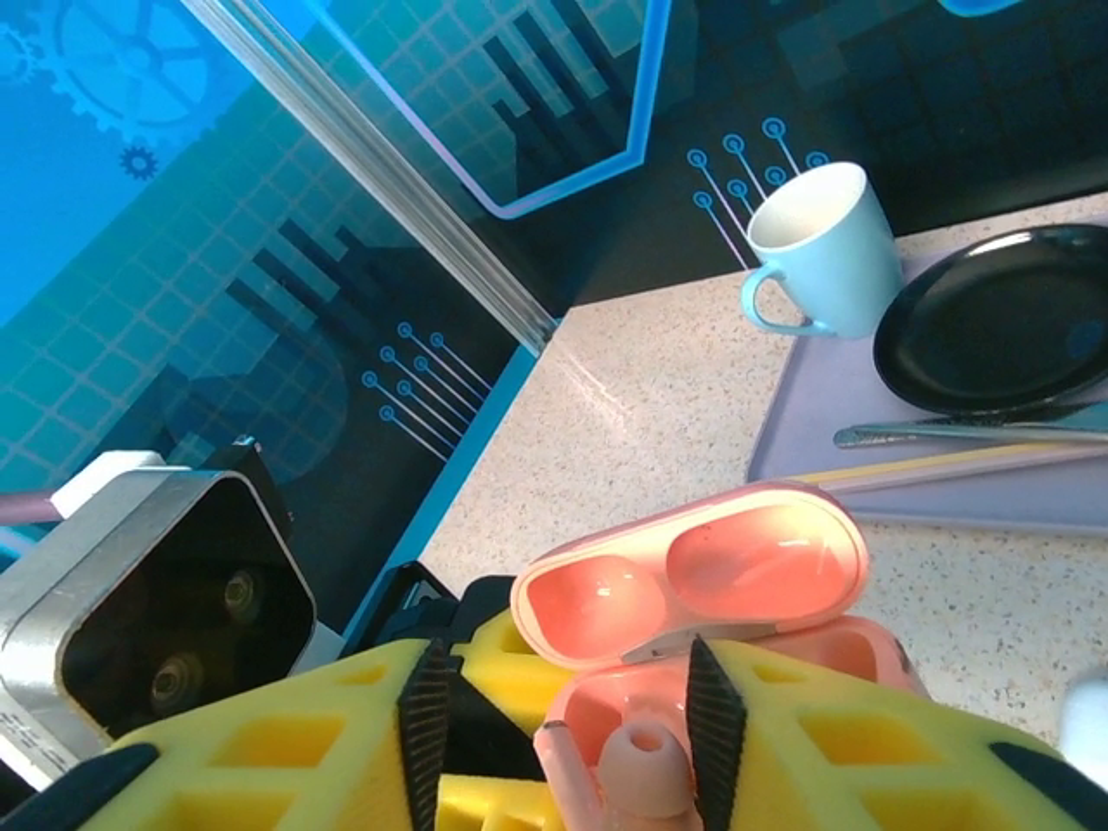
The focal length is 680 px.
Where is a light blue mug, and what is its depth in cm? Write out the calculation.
Position in the image: (830, 251)
Opposite edges: (820, 332), (826, 164)
Span in pixels = √((826 − 820)² + (332 − 164)²) = 168 px
Actual span ≈ 11.6 cm
Distance from the camera = focal length × actual span ÷ span in pixels = 680 × 11.6 ÷ 168 = 47.0 cm
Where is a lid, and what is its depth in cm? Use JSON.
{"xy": [693, 580], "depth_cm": 10.7}
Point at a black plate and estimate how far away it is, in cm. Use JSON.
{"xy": [1004, 319], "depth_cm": 40.9}
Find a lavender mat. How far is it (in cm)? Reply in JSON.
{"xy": [814, 463], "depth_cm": 44.8}
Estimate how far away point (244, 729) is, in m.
0.067
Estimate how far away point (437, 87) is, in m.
0.651
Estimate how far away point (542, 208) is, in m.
0.722
